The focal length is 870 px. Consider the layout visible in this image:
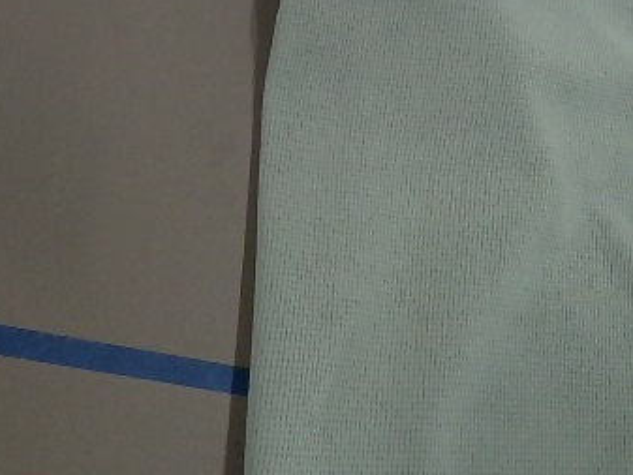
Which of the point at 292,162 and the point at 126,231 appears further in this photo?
the point at 292,162

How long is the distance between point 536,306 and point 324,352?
0.097 metres

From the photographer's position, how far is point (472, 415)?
13.64 inches

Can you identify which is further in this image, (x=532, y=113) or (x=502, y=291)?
(x=532, y=113)

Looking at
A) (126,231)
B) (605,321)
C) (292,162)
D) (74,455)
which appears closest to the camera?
(74,455)

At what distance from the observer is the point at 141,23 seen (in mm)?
343

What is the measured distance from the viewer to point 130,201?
0.325m

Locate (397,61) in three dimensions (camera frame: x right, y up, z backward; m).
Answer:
(0.035, 0.077, -0.378)

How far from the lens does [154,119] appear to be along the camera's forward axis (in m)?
0.336

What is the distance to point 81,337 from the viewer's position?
30.9 centimetres

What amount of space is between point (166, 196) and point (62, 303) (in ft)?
0.178

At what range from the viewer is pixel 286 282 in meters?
0.335

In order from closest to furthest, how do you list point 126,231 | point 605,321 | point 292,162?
1. point 126,231
2. point 292,162
3. point 605,321

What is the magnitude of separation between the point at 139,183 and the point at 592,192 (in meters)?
0.202

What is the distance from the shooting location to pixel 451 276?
359 mm

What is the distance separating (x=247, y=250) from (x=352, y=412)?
72 millimetres

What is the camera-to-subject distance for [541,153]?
1.278ft

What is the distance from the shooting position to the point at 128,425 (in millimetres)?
307

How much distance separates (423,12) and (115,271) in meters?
0.181

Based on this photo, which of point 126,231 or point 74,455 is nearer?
point 74,455

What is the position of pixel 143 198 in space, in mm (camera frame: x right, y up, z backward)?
(-65, 15, -327)

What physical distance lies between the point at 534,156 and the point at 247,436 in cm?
17.7

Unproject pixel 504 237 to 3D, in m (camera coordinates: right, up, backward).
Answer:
(0.080, 0.000, -0.372)
